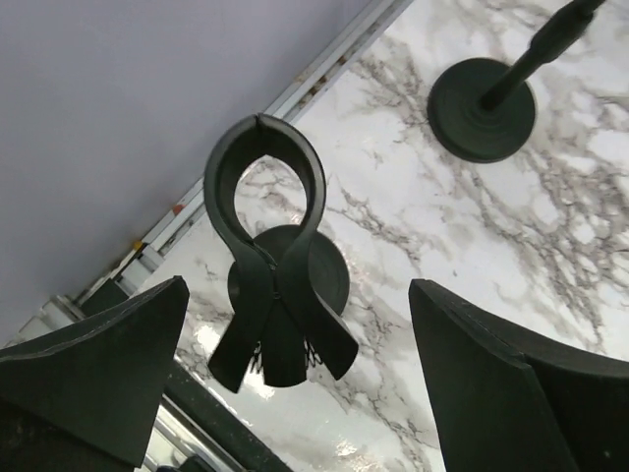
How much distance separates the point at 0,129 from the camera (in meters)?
0.197

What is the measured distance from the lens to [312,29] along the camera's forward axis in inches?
15.09

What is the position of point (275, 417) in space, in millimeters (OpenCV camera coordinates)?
(-38, 163, 354)

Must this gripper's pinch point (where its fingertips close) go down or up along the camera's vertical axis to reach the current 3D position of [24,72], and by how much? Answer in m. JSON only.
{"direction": "up", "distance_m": 0.101}

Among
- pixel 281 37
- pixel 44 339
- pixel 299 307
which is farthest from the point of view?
pixel 281 37

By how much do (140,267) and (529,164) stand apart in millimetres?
407

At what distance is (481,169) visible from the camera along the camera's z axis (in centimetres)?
39.1

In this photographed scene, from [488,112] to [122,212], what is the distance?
0.363 m

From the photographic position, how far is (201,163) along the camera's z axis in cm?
39.5

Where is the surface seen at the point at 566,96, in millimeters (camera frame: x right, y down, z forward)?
(265, -153, 404)

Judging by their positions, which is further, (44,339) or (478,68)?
(478,68)

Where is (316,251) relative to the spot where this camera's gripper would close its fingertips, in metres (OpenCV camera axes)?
(0.006, -0.009, 0.211)

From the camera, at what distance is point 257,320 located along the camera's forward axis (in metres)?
0.141

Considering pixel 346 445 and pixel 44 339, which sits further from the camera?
pixel 346 445

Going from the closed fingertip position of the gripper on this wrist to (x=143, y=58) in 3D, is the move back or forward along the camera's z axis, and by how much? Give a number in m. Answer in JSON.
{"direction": "forward", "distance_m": 0.091}

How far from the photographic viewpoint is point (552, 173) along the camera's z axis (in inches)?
15.44

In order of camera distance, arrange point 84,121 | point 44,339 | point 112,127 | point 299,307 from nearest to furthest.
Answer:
point 44,339 < point 299,307 < point 84,121 < point 112,127

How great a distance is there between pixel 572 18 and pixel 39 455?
1.123 feet

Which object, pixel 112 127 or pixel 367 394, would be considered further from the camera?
pixel 367 394

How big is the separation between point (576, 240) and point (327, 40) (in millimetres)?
333

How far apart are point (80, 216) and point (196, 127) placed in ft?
0.395

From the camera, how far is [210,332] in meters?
0.363

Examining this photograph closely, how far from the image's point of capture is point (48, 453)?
72mm

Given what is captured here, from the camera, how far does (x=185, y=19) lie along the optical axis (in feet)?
0.801

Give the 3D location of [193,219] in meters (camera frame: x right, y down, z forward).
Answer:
(-0.124, -0.021, 0.384)

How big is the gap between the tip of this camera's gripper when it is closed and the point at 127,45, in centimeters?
18.5

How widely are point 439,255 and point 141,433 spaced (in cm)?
32.1
